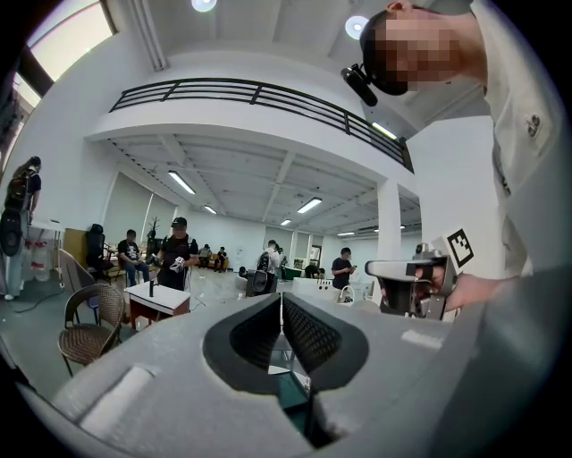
Operator: Along the viewing direction, how far away is the spot at 387,191, in feet? Leave out the unit.
Robot: 5.6
Operator: closer to camera: the spot at 347,206 or the spot at 326,149?
Robot: spot at 326,149
Operator: What's the range from the camera to the spot at 334,205, in feet? Leave out the unit.
Robot: 12.6
Operator: So how far away from us is the spot at 366,148 in this picture, in feet? Leave out the unit.
Robot: 5.5
